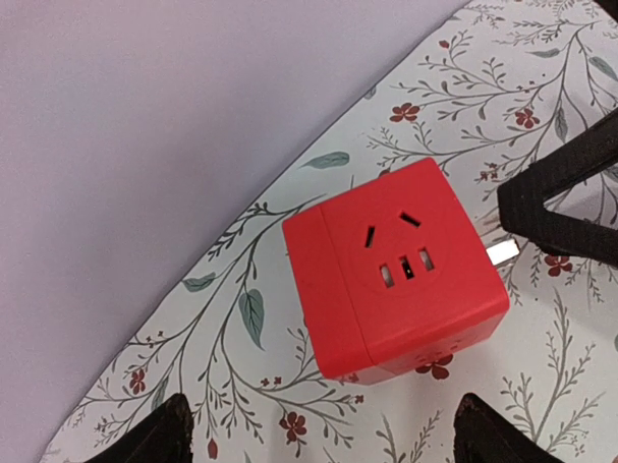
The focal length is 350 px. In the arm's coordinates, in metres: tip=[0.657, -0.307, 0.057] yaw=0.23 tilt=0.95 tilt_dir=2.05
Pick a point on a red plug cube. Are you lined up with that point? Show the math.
Red plug cube: pixel (399, 284)
Going straight down, the gripper lands at: (364, 413)
Offset right in the picture ≈ 0.025 m
Offset up in the picture ≈ 0.037 m
Picture right, in the arm's axes = (cos(yaw), sin(yaw)) = (cos(0.23), sin(0.23)) = (0.974, 0.228)
Picture up, in the arm's axes = (-sin(yaw), cos(yaw)) = (-0.228, 0.974)
Move = offset right · picture right + offset up · picture up = 0.025 · (0.974, 0.228) + 0.037 · (-0.228, 0.974) = (0.016, 0.042) m
New position = tip + move = (0.657, -0.307) + (0.016, 0.042) = (0.673, -0.265) m
Distance to move = √(0.016² + 0.042²) = 0.045 m
Lined up (within 0.02 m)? 0.045 ≥ 0.02, so no
